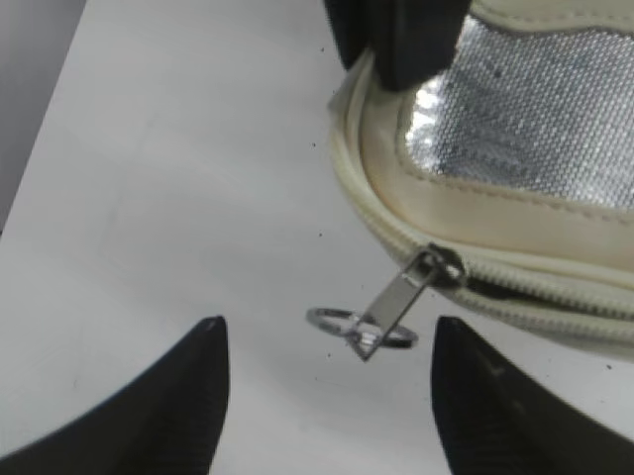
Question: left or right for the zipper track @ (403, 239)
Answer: Right, judging by the image.

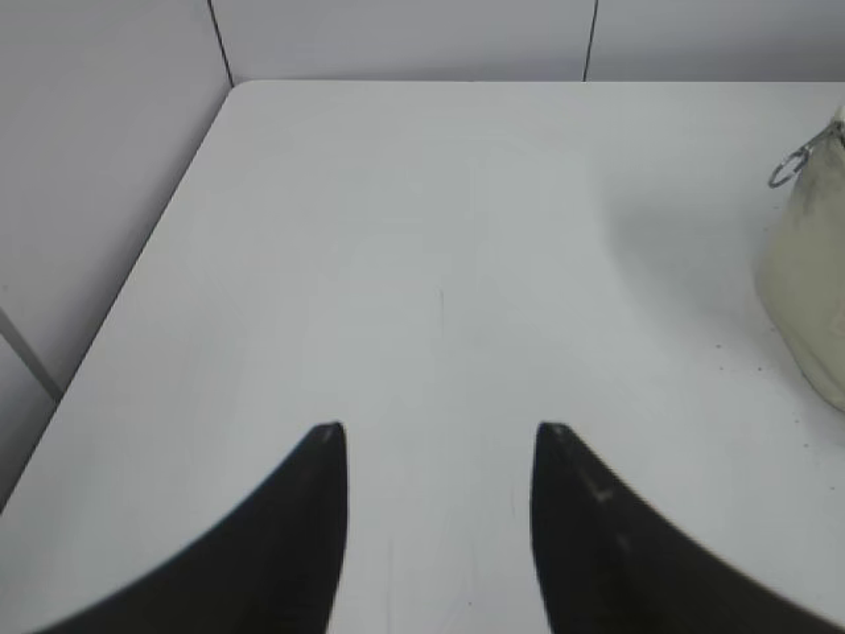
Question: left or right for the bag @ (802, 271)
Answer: Right, judging by the image.

